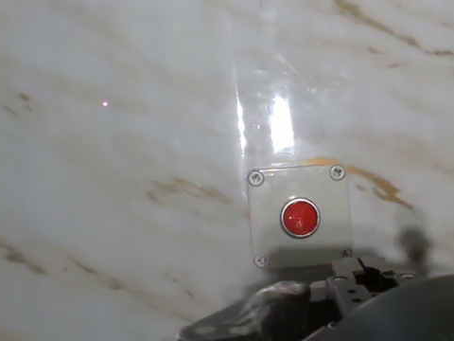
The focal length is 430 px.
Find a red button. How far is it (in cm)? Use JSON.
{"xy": [301, 213], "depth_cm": 30.4}
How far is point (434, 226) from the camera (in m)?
0.398
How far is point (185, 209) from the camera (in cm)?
39.0
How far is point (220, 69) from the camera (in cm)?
39.4
